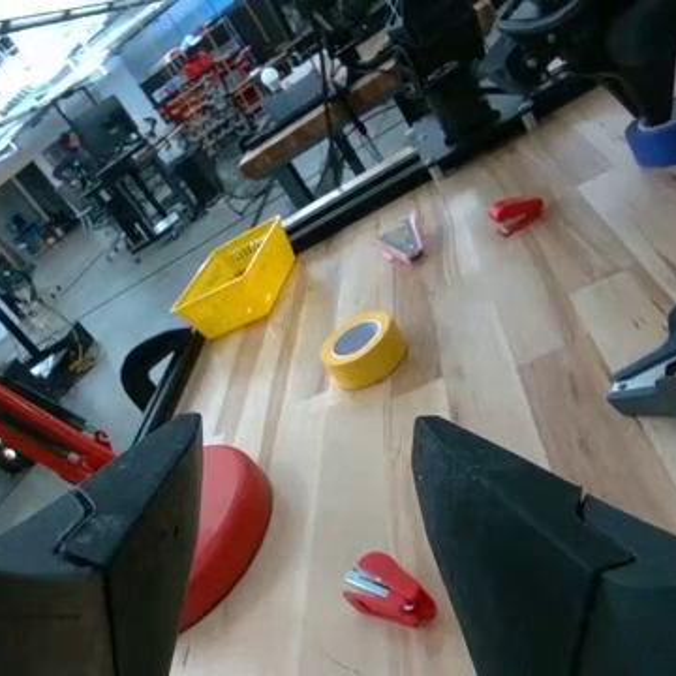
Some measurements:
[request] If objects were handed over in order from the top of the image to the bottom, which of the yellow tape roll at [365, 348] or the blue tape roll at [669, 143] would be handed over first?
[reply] the blue tape roll
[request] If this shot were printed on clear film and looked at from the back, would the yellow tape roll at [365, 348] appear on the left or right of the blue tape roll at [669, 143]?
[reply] right
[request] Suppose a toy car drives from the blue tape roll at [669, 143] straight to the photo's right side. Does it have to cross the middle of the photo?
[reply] no
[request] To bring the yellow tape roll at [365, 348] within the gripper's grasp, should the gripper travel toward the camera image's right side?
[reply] yes
